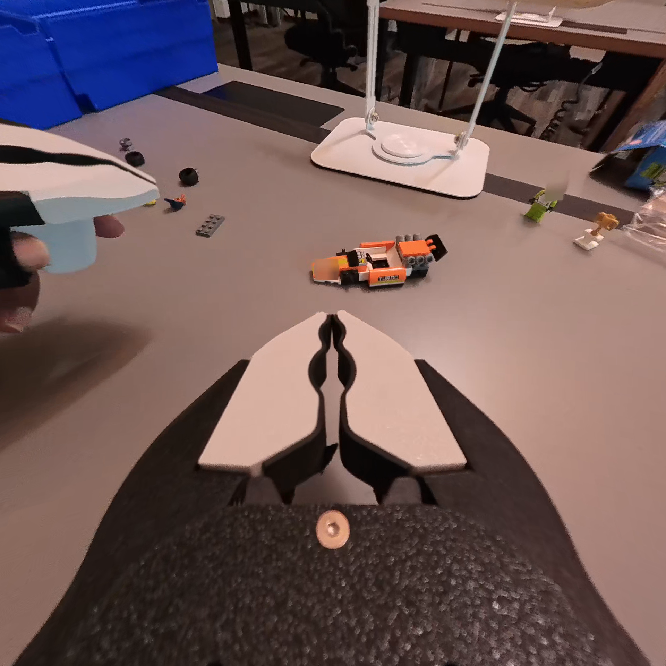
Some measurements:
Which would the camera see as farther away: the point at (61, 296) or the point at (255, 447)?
The point at (61, 296), by depth.
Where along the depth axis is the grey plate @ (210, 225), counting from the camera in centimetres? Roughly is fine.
The depth is 29 centimeters.
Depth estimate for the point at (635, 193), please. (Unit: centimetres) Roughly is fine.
35 centimeters from the camera.
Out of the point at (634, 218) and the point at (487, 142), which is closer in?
The point at (634, 218).
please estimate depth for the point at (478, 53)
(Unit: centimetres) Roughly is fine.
124 centimeters.
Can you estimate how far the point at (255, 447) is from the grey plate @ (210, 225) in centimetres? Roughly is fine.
About 29 centimeters apart.
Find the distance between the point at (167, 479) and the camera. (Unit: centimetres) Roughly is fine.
It's roughly 6 centimeters from the lens.
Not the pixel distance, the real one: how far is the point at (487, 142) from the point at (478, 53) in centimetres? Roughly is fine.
Somewhere around 132 centimeters.
